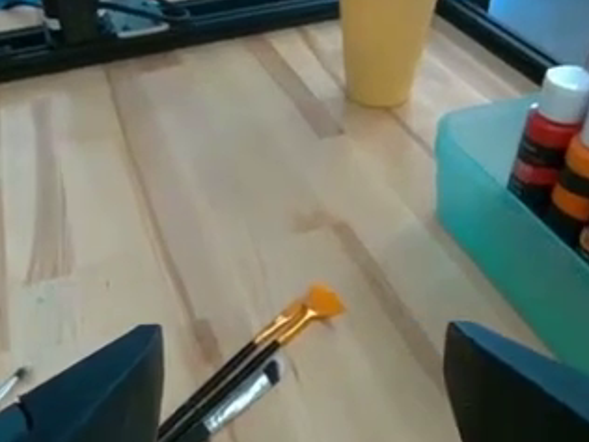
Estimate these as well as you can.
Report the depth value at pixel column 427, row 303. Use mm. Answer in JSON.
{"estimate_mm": 353}

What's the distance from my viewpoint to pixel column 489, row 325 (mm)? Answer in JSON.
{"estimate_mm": 341}

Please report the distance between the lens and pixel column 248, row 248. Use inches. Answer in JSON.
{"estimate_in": 15.3}

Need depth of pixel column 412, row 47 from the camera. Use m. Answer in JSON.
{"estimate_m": 0.484}

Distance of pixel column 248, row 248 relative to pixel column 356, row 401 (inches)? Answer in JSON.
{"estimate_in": 5.0}

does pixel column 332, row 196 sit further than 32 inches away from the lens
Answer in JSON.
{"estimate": false}

